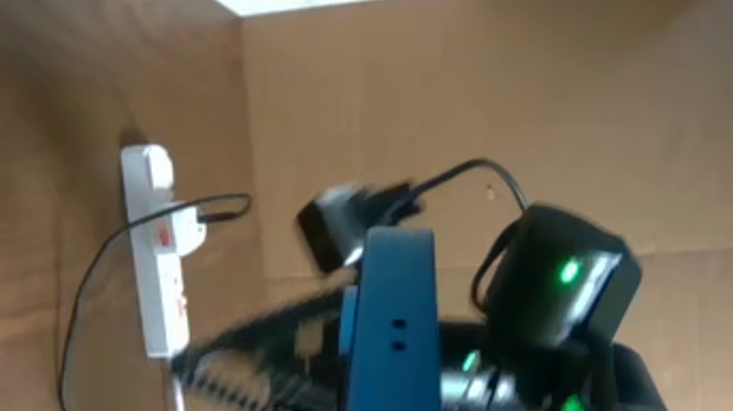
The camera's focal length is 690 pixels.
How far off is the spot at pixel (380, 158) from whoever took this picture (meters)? Roughly 1.038 m.
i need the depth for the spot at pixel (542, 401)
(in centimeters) Roughly 38.1 cm.
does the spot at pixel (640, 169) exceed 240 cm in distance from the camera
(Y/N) N.
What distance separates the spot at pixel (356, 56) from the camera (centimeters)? Roughly 105.0 cm.
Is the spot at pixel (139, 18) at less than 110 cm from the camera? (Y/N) Y.
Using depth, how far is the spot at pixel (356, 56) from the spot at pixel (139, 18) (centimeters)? Roughly 38.4 cm.
